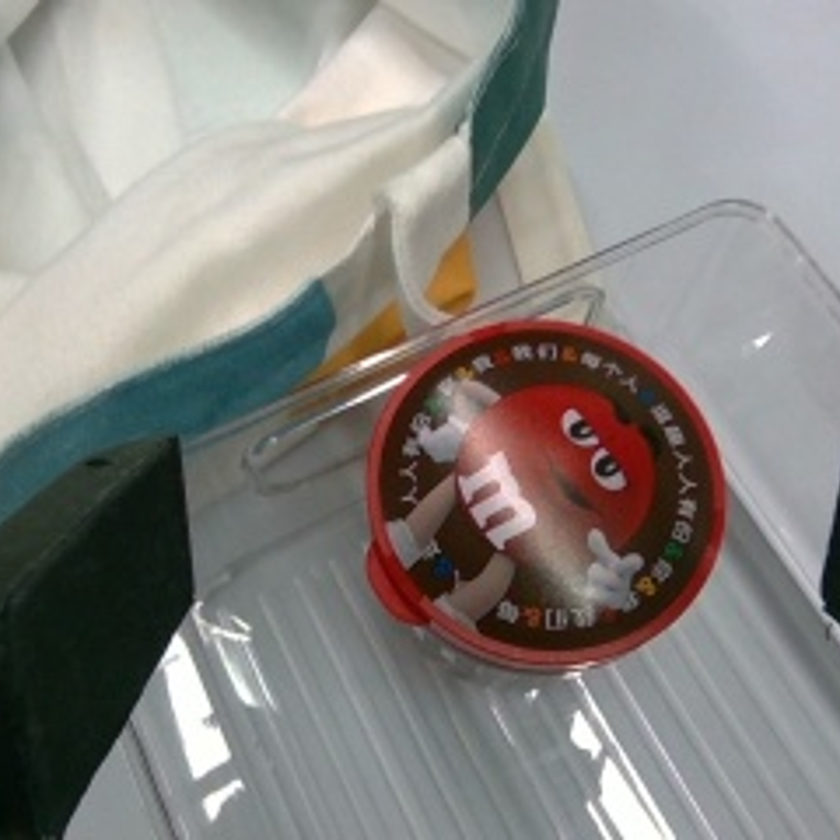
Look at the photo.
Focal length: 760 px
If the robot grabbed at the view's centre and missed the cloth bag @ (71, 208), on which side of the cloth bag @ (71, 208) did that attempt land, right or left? right
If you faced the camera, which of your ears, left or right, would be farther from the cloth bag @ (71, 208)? left
